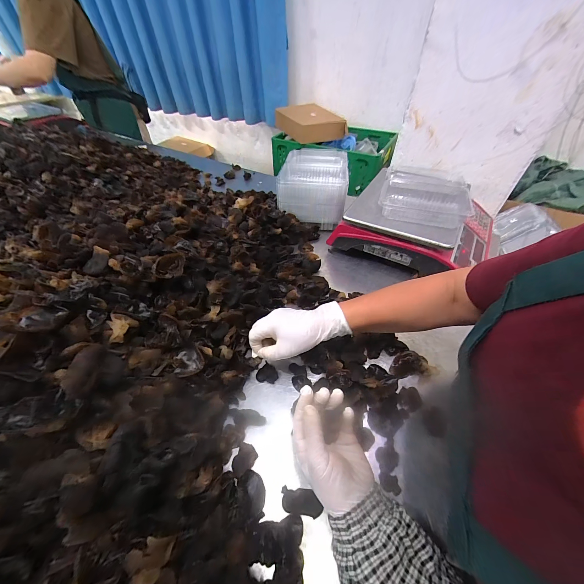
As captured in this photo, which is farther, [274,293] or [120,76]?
[120,76]

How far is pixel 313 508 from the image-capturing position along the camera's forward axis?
28.9 cm

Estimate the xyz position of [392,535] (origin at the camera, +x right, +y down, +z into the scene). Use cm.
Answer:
(8.9, 21.7, 22.0)

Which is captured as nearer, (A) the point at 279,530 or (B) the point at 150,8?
(A) the point at 279,530

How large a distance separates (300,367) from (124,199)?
67.0cm

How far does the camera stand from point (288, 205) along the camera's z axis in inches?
24.88

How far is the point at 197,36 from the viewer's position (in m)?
1.497

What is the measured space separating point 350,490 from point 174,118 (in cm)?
261.1

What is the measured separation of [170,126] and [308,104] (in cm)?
136.9

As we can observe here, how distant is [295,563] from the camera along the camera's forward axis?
257mm

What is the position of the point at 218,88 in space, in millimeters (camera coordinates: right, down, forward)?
(-555, -1540, 1868)

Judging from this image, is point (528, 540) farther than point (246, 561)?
No

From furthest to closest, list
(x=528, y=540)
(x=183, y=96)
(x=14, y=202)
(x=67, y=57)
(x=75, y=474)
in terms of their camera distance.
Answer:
(x=183, y=96)
(x=67, y=57)
(x=14, y=202)
(x=75, y=474)
(x=528, y=540)

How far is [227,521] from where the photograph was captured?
0.271 meters

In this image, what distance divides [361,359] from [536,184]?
128.0cm

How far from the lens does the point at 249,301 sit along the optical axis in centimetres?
44.9

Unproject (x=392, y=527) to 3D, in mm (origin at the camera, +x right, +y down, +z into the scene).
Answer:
(91, 214, 224)

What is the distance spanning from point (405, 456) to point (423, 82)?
1149 mm

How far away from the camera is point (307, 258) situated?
55.3 cm

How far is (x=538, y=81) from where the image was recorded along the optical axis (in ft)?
2.470

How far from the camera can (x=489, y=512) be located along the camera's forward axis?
159 millimetres

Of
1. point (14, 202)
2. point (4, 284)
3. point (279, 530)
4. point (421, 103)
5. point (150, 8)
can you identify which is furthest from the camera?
point (150, 8)

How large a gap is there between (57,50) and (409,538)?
73.38 inches
